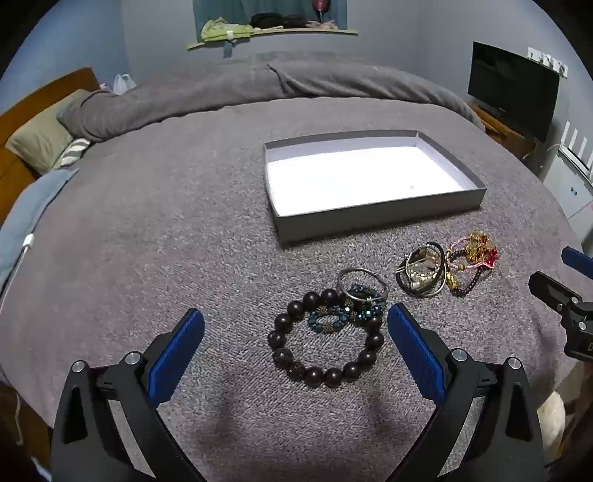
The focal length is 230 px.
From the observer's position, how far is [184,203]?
1.018ft

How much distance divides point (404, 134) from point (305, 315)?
0.368 m

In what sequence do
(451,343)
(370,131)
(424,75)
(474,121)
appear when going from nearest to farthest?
(451,343), (370,131), (474,121), (424,75)

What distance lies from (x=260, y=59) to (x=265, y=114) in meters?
0.723

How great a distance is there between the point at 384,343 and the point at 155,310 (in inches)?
8.46

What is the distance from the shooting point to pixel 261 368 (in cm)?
15.7

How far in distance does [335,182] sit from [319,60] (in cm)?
100.3

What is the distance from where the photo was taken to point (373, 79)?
60.2 cm

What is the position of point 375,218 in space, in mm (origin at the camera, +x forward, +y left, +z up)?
(229, -83, 27)

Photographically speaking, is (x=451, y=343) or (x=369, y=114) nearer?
(x=451, y=343)

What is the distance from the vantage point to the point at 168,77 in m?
0.895

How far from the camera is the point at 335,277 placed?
20.5 cm

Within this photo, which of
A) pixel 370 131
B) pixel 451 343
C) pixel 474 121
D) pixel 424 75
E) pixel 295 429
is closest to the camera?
pixel 295 429

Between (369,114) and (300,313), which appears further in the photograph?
(369,114)

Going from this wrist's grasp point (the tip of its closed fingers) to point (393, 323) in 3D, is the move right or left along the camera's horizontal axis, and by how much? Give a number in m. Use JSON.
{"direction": "right", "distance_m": 0.050}

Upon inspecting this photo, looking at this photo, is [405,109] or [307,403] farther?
[405,109]

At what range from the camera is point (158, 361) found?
65mm

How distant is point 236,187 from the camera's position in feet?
1.045

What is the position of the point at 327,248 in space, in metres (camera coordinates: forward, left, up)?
(0.228, -0.031, -0.003)

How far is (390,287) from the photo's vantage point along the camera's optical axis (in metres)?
0.192

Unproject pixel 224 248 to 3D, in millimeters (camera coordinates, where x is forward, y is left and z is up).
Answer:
(241, 79, -3)

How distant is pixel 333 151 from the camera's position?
0.360 meters

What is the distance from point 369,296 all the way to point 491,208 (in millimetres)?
266

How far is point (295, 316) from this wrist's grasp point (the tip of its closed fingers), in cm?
5.3

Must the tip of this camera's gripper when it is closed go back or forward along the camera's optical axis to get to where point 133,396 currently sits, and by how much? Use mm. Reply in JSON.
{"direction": "back", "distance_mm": 85}

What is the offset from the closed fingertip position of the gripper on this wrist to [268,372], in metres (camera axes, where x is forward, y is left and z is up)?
(0.025, 0.021, -0.063)

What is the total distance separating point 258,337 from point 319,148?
305 millimetres
